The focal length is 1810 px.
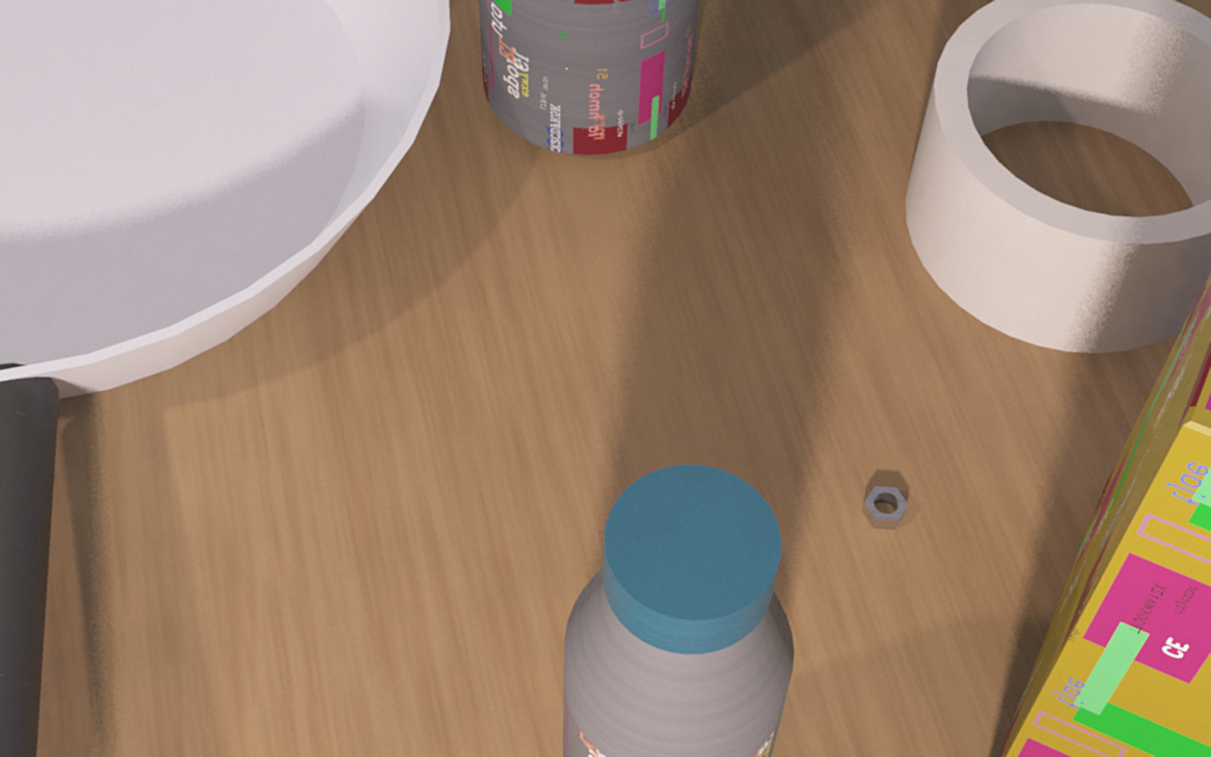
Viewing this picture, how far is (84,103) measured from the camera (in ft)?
1.741

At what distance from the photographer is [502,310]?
0.497 meters

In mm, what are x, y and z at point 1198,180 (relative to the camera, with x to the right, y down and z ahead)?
(170, -57, 518)

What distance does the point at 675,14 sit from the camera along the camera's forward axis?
19.27 inches

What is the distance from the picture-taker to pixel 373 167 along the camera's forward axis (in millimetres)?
490

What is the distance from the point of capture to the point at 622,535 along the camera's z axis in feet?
1.004

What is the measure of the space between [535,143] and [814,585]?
15.7cm

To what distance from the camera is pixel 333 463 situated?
0.469m

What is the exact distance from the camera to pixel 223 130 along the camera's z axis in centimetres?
52.6

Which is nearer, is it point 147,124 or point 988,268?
point 988,268

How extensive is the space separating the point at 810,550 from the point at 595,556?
54mm

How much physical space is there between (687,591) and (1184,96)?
283 millimetres

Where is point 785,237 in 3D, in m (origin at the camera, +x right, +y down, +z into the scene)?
(0.051, -0.040, 0.514)

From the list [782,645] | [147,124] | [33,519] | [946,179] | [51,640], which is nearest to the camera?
[782,645]

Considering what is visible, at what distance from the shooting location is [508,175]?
52.4 centimetres

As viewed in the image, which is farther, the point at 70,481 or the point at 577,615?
the point at 70,481

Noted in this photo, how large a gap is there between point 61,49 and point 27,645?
22.8 centimetres
